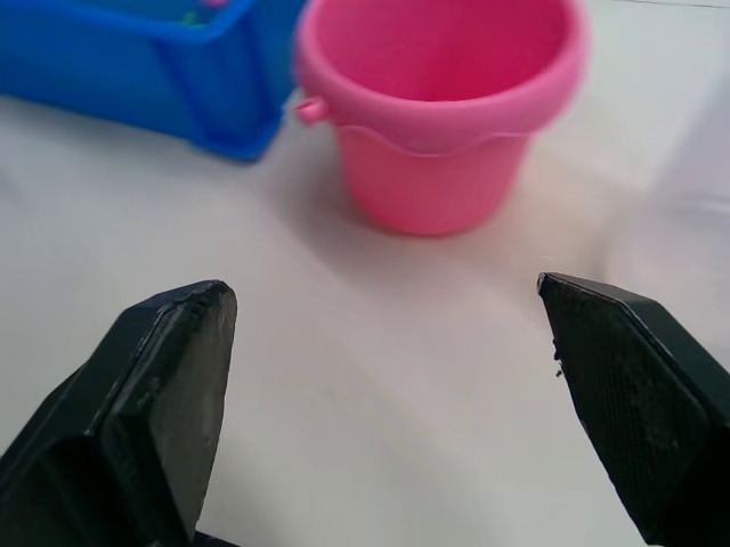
Operator: Need the camera-distance difference: the spot at pixel (394, 234) minus the spot at pixel (556, 305). (in cm)
Robot: 16.1 centimetres
Operator: How much distance separates the camera from the pink bucket at pixel (439, 108) in cm?
Robot: 16.3 centimetres
Operator: As seen in the photo, which lies farther from the camera: the spot at pixel (335, 80) or the spot at pixel (594, 405)?
Robot: The spot at pixel (335, 80)
Operator: The spot at pixel (613, 370) vs the spot at pixel (452, 140), which is nearer the lens?
Robot: The spot at pixel (613, 370)
Operator: How far does the camera sit from the spot at pixel (185, 331) in cm?
Robot: 6.9 centimetres
Operator: Checking: how far is the pink bucket at pixel (439, 108) from the spot at pixel (452, 140) in cm?
Robot: 1.3 centimetres
